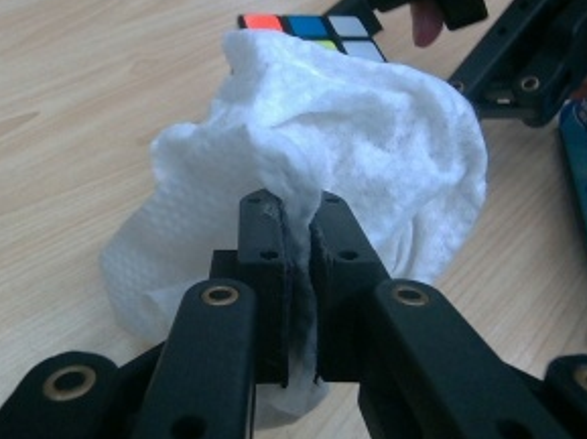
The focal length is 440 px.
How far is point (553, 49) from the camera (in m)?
0.14
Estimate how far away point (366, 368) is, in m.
0.08
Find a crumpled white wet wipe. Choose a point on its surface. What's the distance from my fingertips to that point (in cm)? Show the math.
Where the fingertips would meet: pixel (285, 241), depth ≈ 11.4 cm
Crumpled white wet wipe: pixel (325, 141), depth ≈ 10.5 cm
Forward = object depth − fingertip depth = 10.5 − 11.4 = -0.9 cm
Right of the fingertips ≈ 0.9 cm
Down from the fingertips ≈ -2.4 cm
Total distance = √(forward² + right² + down²) = √((-0.9)² + 0.9² + (-2.4)²) = 2.7 cm
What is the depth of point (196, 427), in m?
0.05
